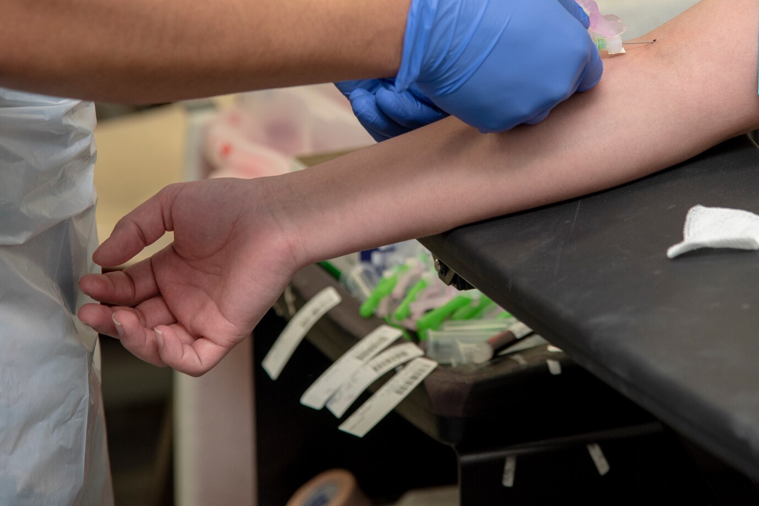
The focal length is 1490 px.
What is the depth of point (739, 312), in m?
0.813
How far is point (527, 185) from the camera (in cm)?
94.2
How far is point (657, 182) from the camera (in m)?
0.959
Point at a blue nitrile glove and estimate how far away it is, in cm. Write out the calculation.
Pixel: (494, 42)
Edge pixels: (408, 18), (600, 71)
Size in pixels = sqrt((600 - 408)^2 + (71 - 18)^2) = 199 px
Physical size: about 12.2 cm
Distance from the camera = focal length * physical size / size in pixels = 1490 * 12.2 / 199 = 91.3 cm
